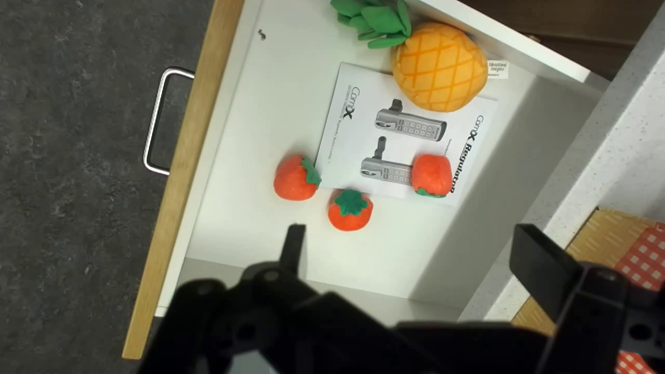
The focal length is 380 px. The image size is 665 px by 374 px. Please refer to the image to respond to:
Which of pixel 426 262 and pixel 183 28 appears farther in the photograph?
pixel 183 28

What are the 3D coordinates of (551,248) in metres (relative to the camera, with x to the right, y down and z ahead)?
(0.076, 0.021, 0.133)

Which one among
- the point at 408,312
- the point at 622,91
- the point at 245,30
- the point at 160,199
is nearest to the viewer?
the point at 245,30

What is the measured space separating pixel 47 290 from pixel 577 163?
150.8cm

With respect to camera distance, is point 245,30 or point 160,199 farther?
point 160,199

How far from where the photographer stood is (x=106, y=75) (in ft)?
3.30

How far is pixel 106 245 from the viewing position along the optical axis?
1.22 m

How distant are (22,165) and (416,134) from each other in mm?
1135

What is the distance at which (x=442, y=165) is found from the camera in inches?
18.27

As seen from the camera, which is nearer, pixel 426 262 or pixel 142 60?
pixel 426 262

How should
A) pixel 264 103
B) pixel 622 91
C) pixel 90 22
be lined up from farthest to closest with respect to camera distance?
pixel 90 22 > pixel 264 103 > pixel 622 91

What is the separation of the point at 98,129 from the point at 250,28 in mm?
950

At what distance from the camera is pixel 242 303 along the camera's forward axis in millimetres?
112

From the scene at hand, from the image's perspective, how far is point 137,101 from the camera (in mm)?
1047

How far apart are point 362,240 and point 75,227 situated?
1051 mm

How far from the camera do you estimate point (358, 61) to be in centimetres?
42.7

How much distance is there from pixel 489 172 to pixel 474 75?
7.17 inches

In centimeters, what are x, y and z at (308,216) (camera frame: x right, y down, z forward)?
(-3.3, 3.9, 50.1)

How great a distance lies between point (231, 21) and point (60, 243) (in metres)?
1.22

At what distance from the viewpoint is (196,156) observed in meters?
0.32

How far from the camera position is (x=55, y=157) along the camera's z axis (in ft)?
3.51

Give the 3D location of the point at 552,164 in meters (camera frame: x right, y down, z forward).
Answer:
(0.299, -0.031, 0.523)

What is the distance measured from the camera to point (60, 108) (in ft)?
3.34
